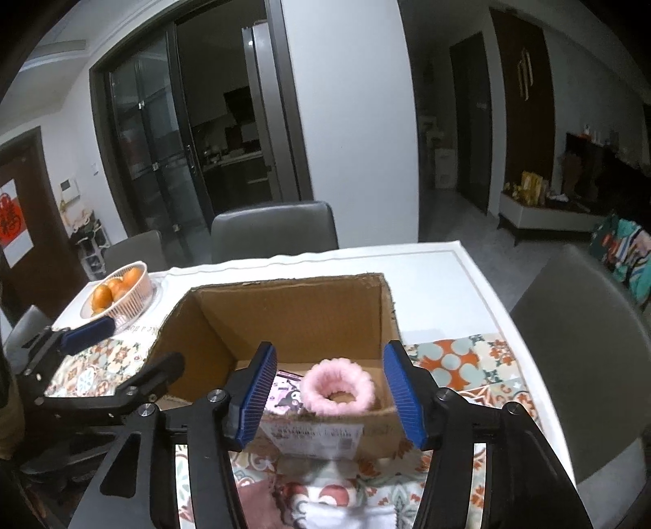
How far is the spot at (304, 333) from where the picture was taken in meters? around 0.30 meters
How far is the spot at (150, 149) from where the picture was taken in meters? around 1.23 meters
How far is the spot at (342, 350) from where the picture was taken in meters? around 0.31 meters
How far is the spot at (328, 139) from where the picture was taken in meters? around 1.13 meters
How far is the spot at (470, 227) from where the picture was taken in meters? around 2.11 meters
